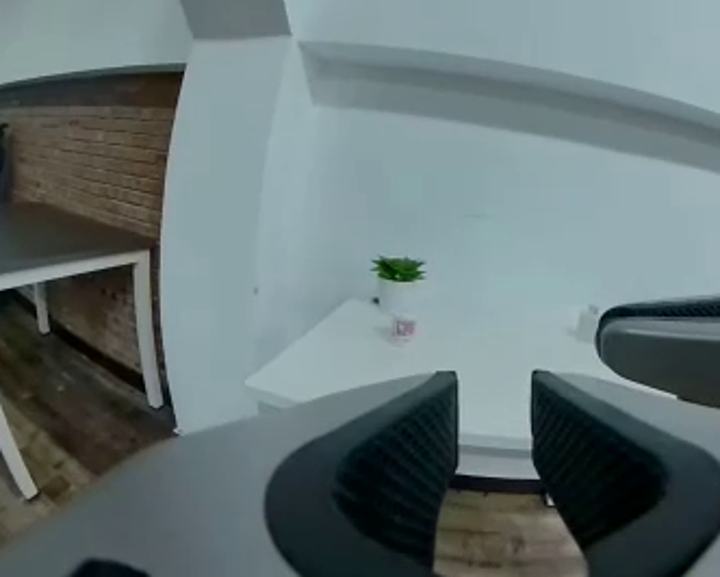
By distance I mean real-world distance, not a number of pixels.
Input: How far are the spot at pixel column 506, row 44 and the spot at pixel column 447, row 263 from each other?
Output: 67.9 cm.
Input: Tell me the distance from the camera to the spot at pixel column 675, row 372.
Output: 8.4 cm.
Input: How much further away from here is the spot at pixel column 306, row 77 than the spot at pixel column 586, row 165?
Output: 17.6 cm.
